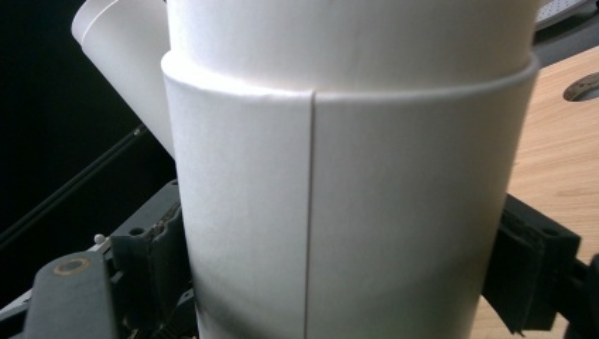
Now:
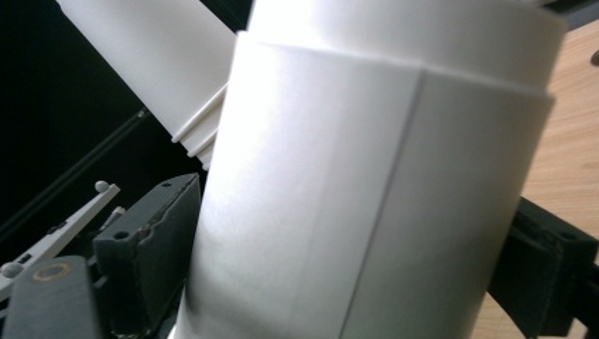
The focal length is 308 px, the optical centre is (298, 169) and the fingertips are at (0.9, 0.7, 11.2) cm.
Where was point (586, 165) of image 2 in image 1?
[561, 194]
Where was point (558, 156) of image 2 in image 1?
[534, 184]
